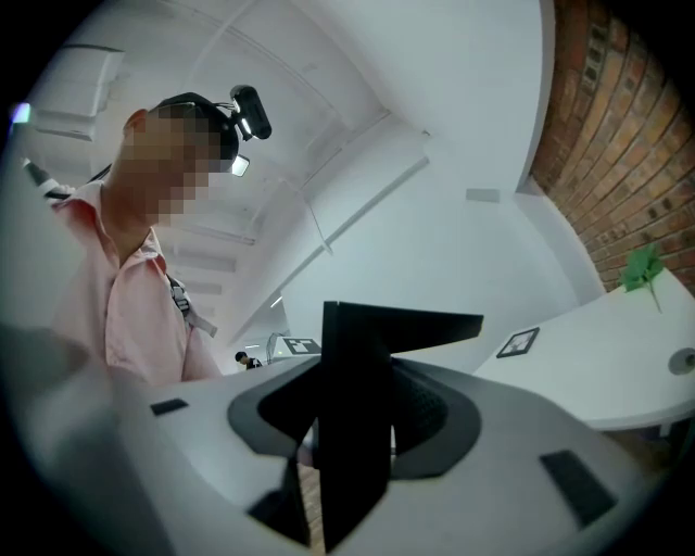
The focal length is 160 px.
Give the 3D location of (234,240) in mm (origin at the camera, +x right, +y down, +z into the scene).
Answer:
(-2096, -605, 2525)

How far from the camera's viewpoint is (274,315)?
2.832 metres

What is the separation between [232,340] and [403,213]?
4.254m

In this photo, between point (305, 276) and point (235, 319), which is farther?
point (235, 319)

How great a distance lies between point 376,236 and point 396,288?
1.596 feet

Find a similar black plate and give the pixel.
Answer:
[353,413]

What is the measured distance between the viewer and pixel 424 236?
1148mm

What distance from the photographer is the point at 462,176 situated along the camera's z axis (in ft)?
2.884

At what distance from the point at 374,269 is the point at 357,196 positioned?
29.29 inches

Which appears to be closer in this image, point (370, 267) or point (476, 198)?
point (476, 198)

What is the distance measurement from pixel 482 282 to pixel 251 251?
11.222ft

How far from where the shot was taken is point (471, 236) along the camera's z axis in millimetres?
949

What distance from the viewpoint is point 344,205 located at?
1.577m

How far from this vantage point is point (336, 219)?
1620 millimetres

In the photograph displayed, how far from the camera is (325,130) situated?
1.590m

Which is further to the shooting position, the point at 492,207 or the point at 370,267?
the point at 370,267

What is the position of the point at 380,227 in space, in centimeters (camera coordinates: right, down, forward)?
(25.0, -40.6, 137.5)

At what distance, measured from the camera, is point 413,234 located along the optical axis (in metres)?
1.201
